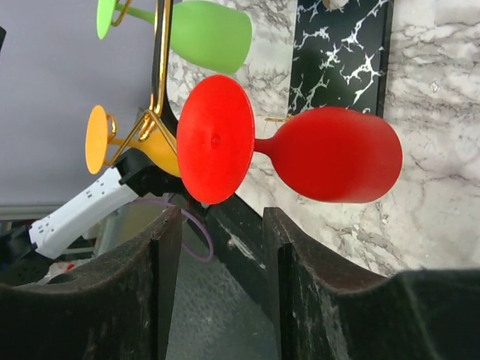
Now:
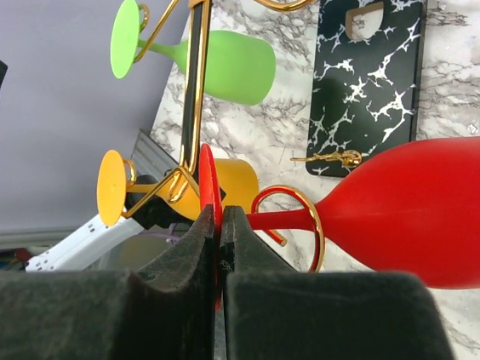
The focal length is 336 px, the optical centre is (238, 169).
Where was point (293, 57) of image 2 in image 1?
[277, 29]
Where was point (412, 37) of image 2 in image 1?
[381, 2]
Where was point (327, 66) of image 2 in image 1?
[305, 35]
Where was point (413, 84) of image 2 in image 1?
[381, 47]
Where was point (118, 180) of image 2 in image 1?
[102, 132]
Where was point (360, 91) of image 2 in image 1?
[334, 57]
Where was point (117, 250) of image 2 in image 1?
[118, 225]
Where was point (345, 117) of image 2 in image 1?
[320, 83]
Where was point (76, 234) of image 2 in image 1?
[74, 200]
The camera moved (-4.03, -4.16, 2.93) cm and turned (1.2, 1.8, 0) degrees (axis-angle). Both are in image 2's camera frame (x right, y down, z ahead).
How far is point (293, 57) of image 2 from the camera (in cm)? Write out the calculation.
Same point in image 1: (277, 29)
Lens distortion: small
Corrected for the turn = (277, 29) rotated by (-1.2, -1.8, 0) degrees = (266, 38)
Parallax in x = 266 - 293 = -27 px
Pixels from centre = 266 - 238 = 28 px
Depth = (focal length * move right - pixels from centre * move ahead) / parallax = (336 * (-4.03) - 28 * 2.93) / (-27) = (-1354.08 - 82.04) / (-27) = -1436.12 / (-27) = 53.2 cm
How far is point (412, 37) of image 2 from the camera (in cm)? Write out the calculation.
Same point in image 1: (381, 2)
Lens distortion: small
Corrected for the turn = (381, 2) rotated by (-1.2, -1.8, 0) degrees = (367, 13)
Parallax in x = 367 - 412 = -45 px
Pixels from centre = 367 - 238 = 129 px
Depth = (focal length * move right - pixels from centre * move ahead) / parallax = (336 * (-4.03) - 129 * 2.93) / (-45) = (-1354.08 - 377.97) / (-45) = -1732.05 / (-45) = 38.5 cm
